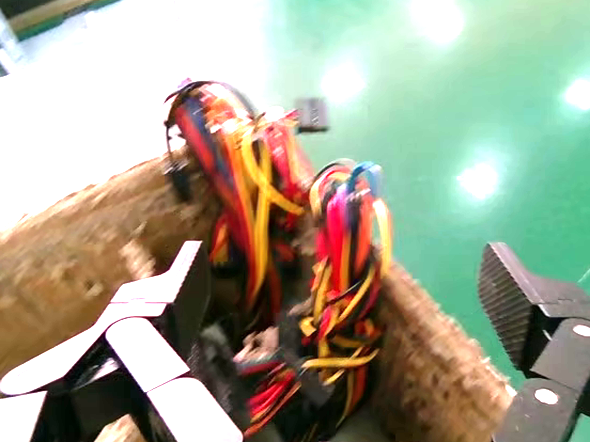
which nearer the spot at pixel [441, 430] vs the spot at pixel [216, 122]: The spot at pixel [441, 430].
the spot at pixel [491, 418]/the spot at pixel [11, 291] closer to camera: The spot at pixel [491, 418].
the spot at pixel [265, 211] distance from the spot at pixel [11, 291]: 13.3 cm.
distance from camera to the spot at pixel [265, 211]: 22.2 cm.
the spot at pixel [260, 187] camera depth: 21.3 cm.
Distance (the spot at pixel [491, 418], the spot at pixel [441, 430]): 3.2 cm.
